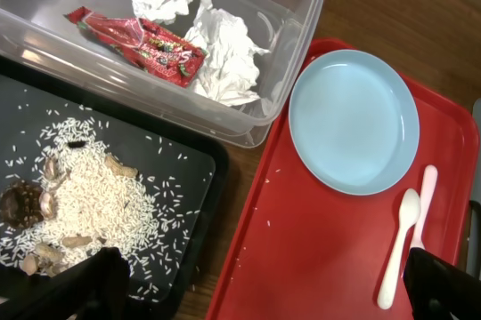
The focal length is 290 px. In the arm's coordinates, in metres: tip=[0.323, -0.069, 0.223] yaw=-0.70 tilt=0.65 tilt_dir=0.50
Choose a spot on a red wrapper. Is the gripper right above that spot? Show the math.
Red wrapper: at (152, 48)
Spot straight below the gripper: (209, 220)
Offset right in the image ~ -0.066 m
Offset up in the image ~ 0.178 m
Image right, in the arm's axes = (cos(yaw), sin(yaw)) = (cos(-0.70), sin(-0.70)) = (0.765, -0.644)
Image up, in the arm's axes = (-sin(yaw), cos(yaw)) = (0.644, 0.765)
Move = offset right * image right + offset up * image up = -0.066 * (0.765, -0.644) + 0.178 * (0.644, 0.765) = (0.064, 0.179) m
Goal = tip + move = (0.323, -0.069) + (0.064, 0.179) = (0.387, 0.110) m
Distance to move = sqrt(0.064**2 + 0.179**2) = 0.190 m
Lined up (within 0.02 m)? 0.190 >= 0.02, so no
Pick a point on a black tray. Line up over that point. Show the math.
Black tray: at (8, 76)
Spot straight below the gripper: (209, 220)
Offset right in the image ~ -0.198 m
Offset up in the image ~ 0.138 m
Image right, in the arm's axes = (cos(yaw), sin(yaw)) = (cos(-0.70), sin(-0.70)) = (0.765, -0.644)
Image up, in the arm's axes = (-sin(yaw), cos(yaw)) = (0.644, 0.765)
Move = offset right * image right + offset up * image up = -0.198 * (0.765, -0.644) + 0.138 * (0.644, 0.765) = (-0.063, 0.233) m
Goal = tip + move = (0.323, -0.069) + (-0.063, 0.233) = (0.260, 0.164) m
Distance to move = sqrt((-0.063)**2 + 0.233**2) = 0.241 m
Lined up before the move (within 0.02 m)? 0.241 >= 0.02, so no
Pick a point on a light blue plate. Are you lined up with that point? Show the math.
Light blue plate: at (354, 116)
Spot straight below the gripper: (209, 220)
Offset right in the image ~ 0.183 m
Offset up in the image ~ 0.133 m
Image right, in the arm's axes = (cos(yaw), sin(yaw)) = (cos(-0.70), sin(-0.70)) = (0.765, -0.644)
Image up, in the arm's axes = (-sin(yaw), cos(yaw)) = (0.644, 0.765)
Move = offset right * image right + offset up * image up = 0.183 * (0.765, -0.644) + 0.133 * (0.644, 0.765) = (0.226, -0.016) m
Goal = tip + move = (0.323, -0.069) + (0.226, -0.016) = (0.549, -0.085) m
Distance to move = sqrt(0.226**2 + (-0.016)**2) = 0.227 m
Lined up (within 0.02 m)? 0.227 >= 0.02, so no
